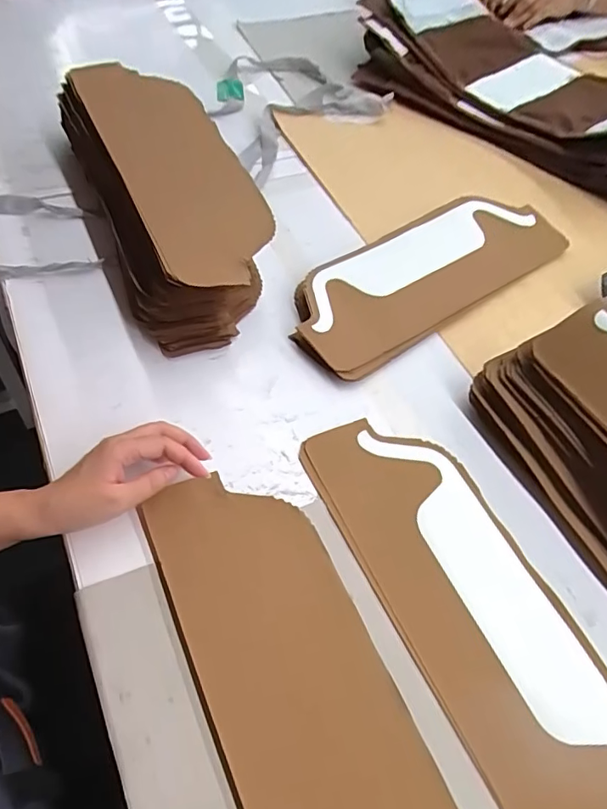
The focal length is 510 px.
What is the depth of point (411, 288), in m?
0.61
